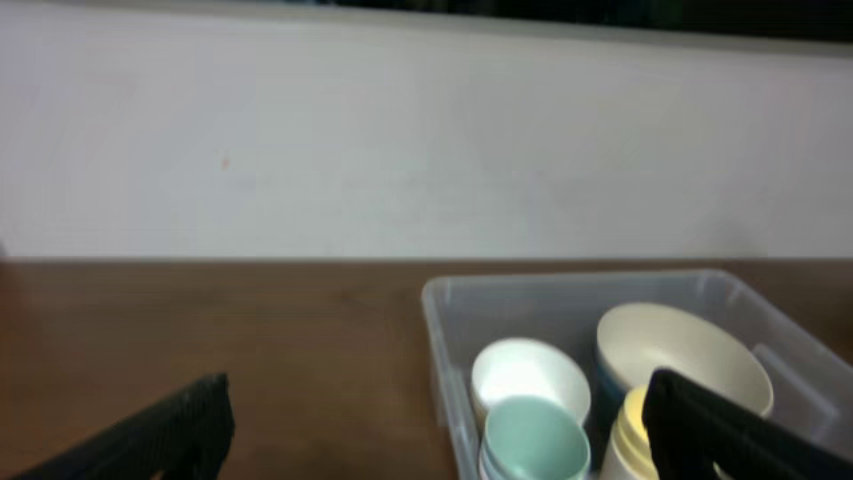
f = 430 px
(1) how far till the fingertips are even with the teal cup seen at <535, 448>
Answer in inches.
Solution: Still 6.6 inches.
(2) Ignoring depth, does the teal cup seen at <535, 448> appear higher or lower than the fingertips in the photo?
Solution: The teal cup seen at <535, 448> is lower in the photo.
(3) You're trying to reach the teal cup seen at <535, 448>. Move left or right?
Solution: Right, I think.
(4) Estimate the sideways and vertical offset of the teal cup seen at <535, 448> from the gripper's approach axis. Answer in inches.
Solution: Move the gripper 3.4 inches to the right and 9.1 inches down.
